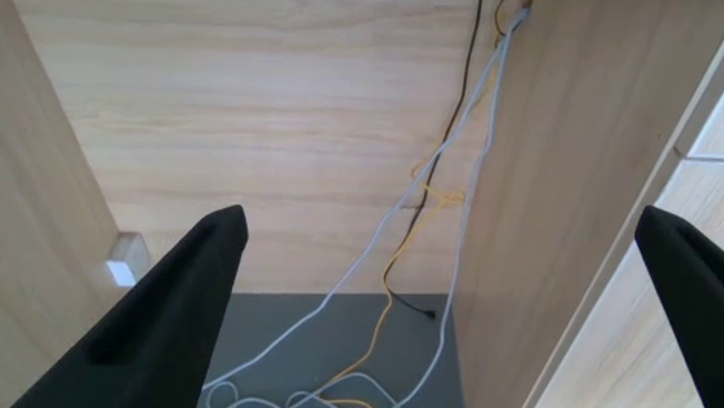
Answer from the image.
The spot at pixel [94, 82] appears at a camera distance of 0.936 metres.
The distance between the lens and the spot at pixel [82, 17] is 0.865 metres.
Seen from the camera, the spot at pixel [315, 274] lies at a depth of 1.243 metres.
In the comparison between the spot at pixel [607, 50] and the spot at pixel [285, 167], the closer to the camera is the spot at pixel [607, 50].
